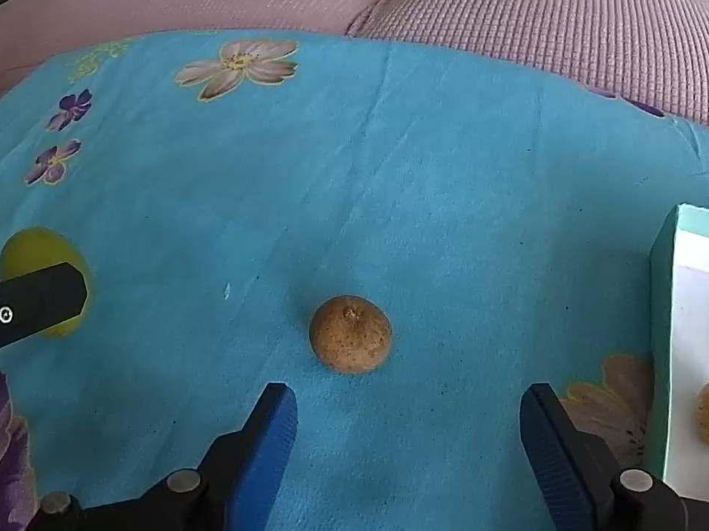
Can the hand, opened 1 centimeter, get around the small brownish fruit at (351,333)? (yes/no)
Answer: no
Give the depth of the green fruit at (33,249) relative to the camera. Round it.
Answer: 13 centimeters
